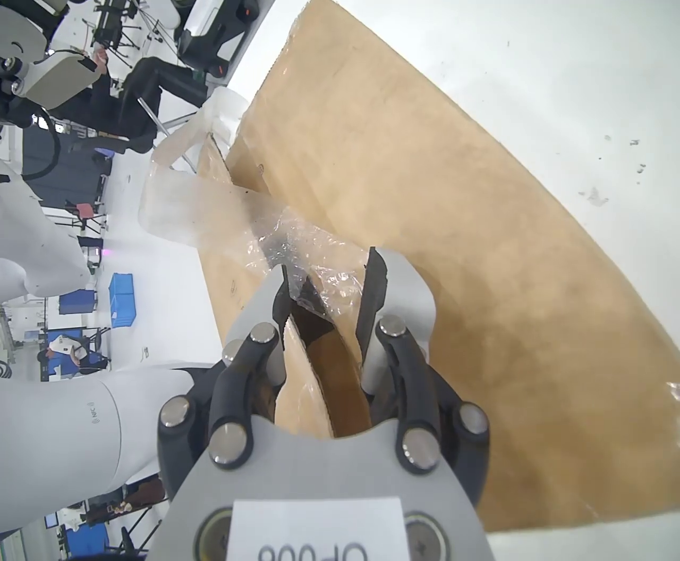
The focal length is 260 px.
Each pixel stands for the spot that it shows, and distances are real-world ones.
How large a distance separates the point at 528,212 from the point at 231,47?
2352 mm

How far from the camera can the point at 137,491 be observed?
176.3 cm

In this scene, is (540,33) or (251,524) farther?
(540,33)

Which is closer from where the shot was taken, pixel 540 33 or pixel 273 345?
pixel 273 345

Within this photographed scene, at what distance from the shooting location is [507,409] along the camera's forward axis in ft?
0.274

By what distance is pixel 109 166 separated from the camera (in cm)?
410.1

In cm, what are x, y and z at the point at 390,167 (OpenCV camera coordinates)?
(2.9, -4.9, 11.5)

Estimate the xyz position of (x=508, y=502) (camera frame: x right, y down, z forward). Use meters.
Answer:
(0.065, 0.081, 0.081)

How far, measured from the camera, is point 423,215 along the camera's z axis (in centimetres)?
10.4

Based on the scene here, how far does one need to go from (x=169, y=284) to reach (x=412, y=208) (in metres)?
2.701

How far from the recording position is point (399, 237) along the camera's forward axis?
4.36 inches

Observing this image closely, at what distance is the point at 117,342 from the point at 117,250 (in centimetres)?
130.7

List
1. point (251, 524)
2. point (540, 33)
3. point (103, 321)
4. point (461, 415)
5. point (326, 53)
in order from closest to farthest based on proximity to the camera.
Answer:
point (251, 524) < point (461, 415) < point (326, 53) < point (540, 33) < point (103, 321)

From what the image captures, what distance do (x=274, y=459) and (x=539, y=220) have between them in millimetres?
103

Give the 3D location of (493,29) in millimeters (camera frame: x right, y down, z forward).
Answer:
(166, -240, 222)

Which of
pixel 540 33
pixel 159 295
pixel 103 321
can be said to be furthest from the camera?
pixel 103 321

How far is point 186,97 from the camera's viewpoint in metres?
1.670

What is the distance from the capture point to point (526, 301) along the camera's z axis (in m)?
0.079

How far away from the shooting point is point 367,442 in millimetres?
58

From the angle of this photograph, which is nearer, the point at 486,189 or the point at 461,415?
the point at 461,415

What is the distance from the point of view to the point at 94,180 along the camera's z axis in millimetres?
4055

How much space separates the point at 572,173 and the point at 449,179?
182mm

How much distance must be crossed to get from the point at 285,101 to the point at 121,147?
2180 millimetres
